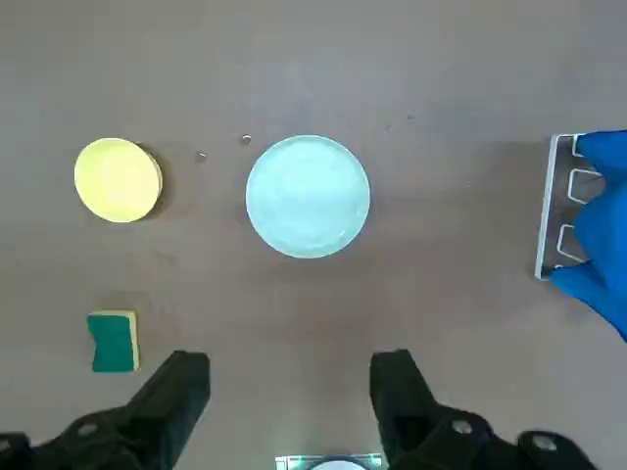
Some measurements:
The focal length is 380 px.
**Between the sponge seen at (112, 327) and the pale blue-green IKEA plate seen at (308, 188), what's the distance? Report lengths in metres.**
Close to 0.387 metres.

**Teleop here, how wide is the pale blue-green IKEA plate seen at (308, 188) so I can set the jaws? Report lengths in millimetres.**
Just about 183 millimetres.

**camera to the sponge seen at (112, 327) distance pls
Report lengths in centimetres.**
Looks like 60.7 centimetres.

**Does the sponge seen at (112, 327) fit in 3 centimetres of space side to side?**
No

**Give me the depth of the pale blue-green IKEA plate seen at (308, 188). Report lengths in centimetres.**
About 57.4 centimetres.

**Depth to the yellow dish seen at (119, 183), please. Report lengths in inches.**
22.4 inches, roughly.

